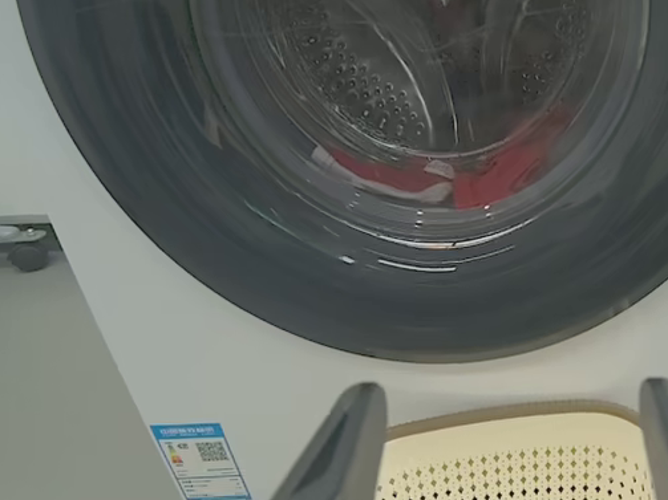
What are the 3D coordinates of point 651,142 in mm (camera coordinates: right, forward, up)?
(205, 402, 73)

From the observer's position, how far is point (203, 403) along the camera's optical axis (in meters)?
0.580

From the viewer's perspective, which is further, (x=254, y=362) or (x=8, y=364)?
(x=8, y=364)

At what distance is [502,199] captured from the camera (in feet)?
1.526

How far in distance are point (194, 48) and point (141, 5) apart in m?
0.037

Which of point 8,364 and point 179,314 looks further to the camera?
point 8,364

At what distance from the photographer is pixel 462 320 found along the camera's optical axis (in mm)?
459

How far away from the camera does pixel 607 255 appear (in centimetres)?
41.9

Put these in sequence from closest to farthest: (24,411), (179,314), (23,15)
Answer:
(23,15)
(179,314)
(24,411)

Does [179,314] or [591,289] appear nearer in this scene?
[591,289]

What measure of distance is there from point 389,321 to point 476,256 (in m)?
0.077

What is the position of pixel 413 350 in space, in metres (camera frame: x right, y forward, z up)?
(0.058, 0.475, -0.074)

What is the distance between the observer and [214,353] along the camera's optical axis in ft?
1.807

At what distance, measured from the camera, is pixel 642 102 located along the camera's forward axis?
1.339ft

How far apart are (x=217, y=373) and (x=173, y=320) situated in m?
0.056

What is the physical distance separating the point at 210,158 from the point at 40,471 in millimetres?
454

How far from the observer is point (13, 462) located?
2.495ft

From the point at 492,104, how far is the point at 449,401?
24.1 cm

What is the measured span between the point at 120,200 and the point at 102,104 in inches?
2.52

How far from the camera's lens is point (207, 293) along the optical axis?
1.721 feet

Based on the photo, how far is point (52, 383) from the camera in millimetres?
882

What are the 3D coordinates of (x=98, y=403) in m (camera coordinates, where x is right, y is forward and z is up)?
(-0.267, 0.828, -0.183)

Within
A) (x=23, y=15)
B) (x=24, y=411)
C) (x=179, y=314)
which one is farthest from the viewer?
(x=24, y=411)
